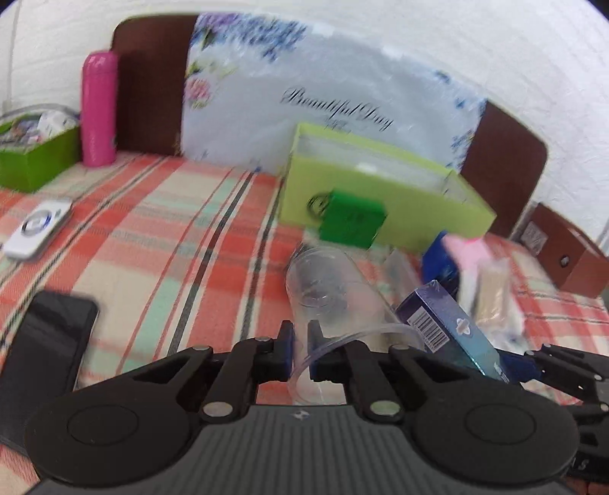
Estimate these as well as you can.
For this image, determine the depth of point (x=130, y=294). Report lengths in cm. 20.7cm
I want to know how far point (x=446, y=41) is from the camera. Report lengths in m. 0.313m
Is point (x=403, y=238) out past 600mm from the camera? no
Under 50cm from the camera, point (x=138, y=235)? yes
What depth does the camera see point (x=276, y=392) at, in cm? 18.1cm
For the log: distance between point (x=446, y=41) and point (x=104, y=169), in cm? 58.9cm
